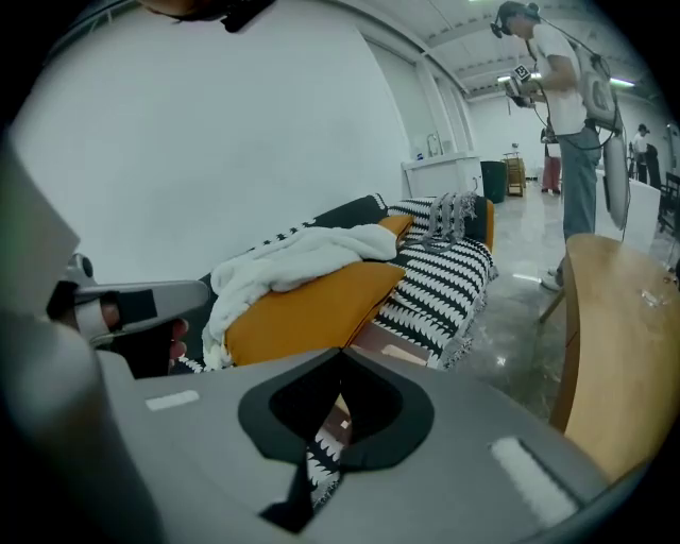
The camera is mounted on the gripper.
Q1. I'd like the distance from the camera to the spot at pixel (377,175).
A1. 1004 millimetres

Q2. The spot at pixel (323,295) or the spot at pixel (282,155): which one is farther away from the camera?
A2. the spot at pixel (282,155)

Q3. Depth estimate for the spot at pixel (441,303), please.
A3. 409 millimetres

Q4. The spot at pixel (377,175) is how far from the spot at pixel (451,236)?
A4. 659 millimetres

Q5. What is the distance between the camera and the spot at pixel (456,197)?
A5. 626 millimetres

